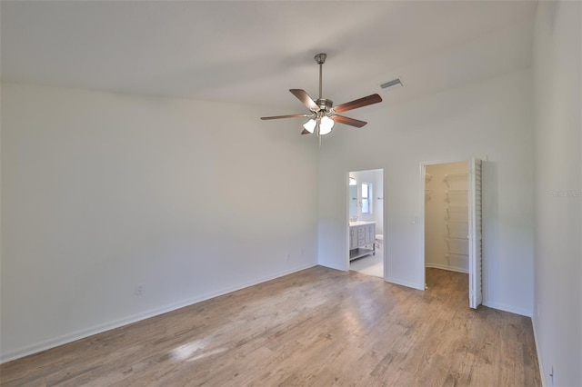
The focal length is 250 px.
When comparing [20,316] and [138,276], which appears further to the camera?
[138,276]

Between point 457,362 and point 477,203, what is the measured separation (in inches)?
78.7

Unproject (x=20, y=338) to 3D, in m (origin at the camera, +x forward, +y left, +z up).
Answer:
(2.35, 2.54, -1.36)

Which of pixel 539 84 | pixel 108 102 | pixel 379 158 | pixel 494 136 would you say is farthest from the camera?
pixel 379 158

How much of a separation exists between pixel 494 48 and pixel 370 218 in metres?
6.67

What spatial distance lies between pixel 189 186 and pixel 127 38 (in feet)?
6.19

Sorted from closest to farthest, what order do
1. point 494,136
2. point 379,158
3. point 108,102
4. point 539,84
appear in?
point 539,84 < point 108,102 < point 494,136 < point 379,158

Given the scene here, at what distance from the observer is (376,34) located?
2299 millimetres

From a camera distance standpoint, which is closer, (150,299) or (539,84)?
(539,84)

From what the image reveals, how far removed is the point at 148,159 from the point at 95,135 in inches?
22.4

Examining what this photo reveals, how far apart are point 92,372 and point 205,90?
310 cm

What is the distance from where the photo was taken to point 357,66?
9.59 feet

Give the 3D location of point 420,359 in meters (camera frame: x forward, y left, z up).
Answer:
(2.28, -1.18, -1.51)

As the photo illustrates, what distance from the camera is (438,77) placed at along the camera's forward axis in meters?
3.29

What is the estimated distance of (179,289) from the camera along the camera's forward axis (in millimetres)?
3383

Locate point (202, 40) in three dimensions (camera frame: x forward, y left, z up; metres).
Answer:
(2.12, 0.75, 1.30)

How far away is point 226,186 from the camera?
387cm

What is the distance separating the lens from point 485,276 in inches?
132

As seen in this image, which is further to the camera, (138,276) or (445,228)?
(445,228)

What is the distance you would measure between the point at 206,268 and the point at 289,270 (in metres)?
1.71

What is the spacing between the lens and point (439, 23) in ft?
7.20

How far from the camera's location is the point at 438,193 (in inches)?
205

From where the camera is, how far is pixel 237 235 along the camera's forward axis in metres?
4.02
